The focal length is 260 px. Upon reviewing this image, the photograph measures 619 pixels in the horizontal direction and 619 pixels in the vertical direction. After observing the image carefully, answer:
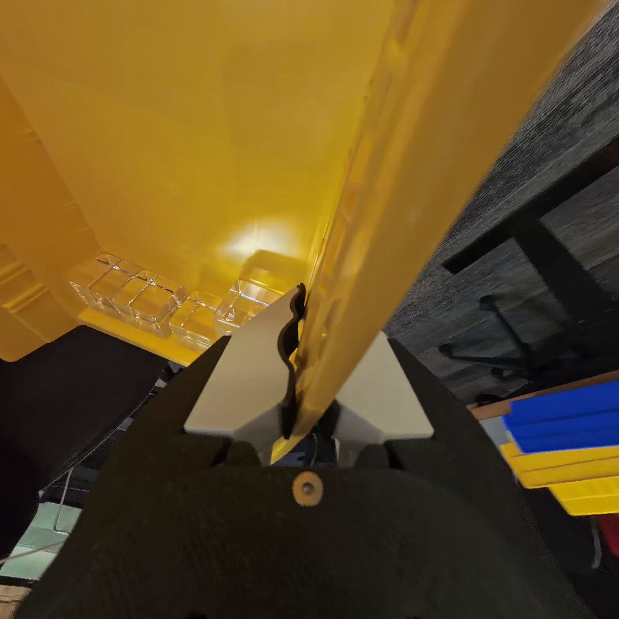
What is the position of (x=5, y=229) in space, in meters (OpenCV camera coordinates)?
(-0.192, -0.051, 0.164)

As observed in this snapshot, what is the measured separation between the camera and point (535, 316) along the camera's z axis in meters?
1.23

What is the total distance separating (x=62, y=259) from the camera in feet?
0.65

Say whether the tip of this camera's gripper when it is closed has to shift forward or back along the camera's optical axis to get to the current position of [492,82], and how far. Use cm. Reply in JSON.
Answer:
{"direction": "back", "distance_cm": 12.3}

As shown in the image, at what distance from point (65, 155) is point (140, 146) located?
0.200 feet

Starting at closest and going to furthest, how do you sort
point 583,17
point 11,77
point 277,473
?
point 583,17 < point 277,473 < point 11,77

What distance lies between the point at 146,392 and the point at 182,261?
0.833ft

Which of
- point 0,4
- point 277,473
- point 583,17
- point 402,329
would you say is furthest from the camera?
point 402,329

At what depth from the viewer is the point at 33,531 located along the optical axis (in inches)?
139.28

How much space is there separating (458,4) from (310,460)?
1681 mm

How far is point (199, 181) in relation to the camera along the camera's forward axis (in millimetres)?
148

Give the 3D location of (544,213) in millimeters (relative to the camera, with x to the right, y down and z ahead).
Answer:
(813, -331, 897)

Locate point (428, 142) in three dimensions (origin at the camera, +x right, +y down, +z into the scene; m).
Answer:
(0.015, -0.021, 0.033)

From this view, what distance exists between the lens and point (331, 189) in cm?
13.0

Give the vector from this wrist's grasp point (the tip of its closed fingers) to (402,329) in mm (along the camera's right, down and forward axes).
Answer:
(524, 129, 1304)

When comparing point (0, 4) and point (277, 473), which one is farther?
point (0, 4)

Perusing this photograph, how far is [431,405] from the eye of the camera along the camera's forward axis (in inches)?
2.76

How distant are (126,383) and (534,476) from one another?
2.449ft

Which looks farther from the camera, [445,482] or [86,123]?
[86,123]

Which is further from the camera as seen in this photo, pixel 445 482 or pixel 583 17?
pixel 445 482

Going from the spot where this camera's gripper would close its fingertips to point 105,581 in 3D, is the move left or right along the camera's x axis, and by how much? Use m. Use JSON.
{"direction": "left", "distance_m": 0.031}

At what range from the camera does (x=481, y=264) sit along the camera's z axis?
42.79 inches

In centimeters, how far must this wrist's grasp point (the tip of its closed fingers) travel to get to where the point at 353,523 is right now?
11.9

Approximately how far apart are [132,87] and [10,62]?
6.7 centimetres

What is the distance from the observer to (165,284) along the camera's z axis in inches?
8.72

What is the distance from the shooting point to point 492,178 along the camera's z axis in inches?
33.49

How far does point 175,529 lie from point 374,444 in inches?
1.65
